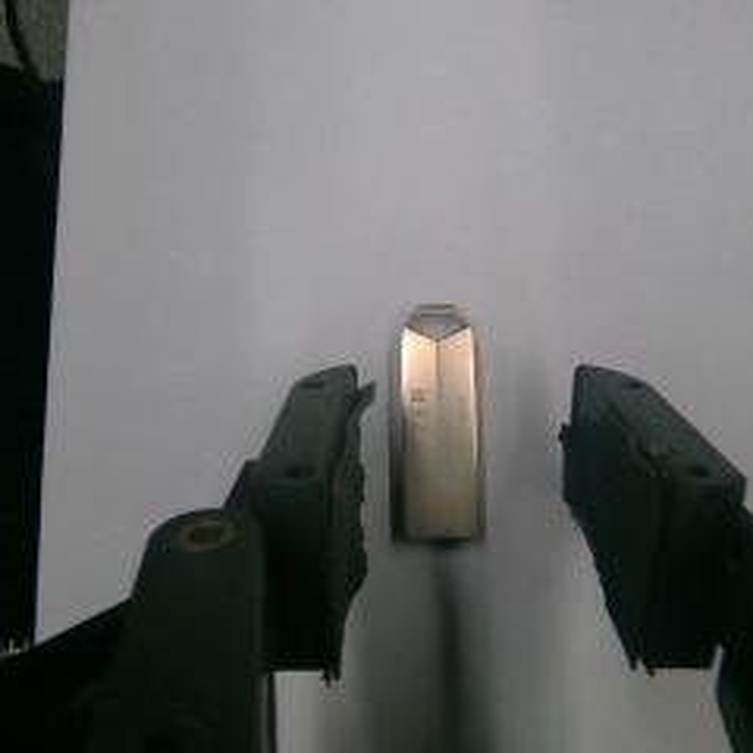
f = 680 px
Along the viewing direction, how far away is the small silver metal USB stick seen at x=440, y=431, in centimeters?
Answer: about 11.1 centimeters
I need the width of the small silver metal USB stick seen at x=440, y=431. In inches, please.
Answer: about 0.6 inches
